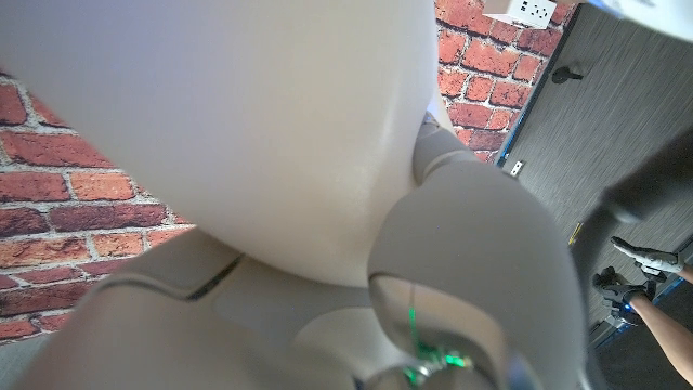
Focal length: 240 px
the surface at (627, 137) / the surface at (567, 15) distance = 106 cm.
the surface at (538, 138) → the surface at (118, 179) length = 206 cm.
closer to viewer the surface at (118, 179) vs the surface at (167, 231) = The surface at (118, 179).
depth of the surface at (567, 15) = 64 cm.
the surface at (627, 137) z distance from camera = 125 cm.
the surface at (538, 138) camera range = 159 cm.
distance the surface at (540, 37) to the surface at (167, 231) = 107 cm.
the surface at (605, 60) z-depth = 129 cm.
